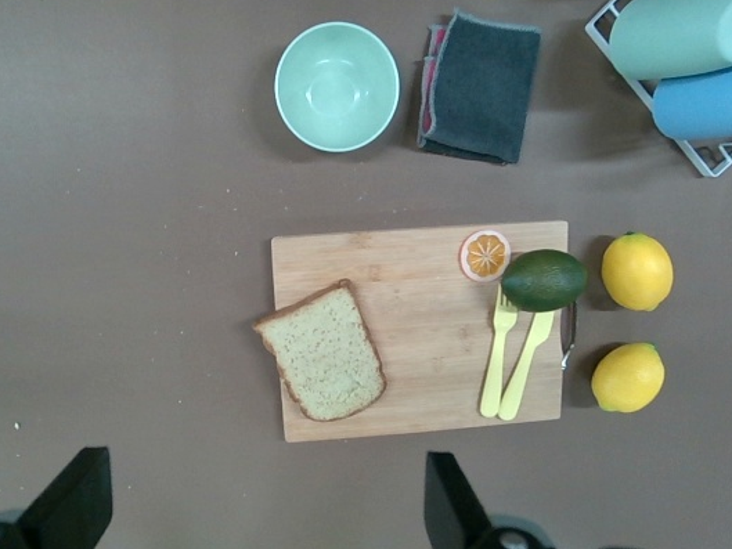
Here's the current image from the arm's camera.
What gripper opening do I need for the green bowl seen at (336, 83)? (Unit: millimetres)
roughly 119 millimetres
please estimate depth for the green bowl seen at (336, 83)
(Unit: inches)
roughly 21.6 inches
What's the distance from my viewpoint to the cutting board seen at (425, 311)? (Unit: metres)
roughly 0.598 metres
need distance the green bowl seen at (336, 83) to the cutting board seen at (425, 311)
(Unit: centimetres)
roughly 26.3 centimetres
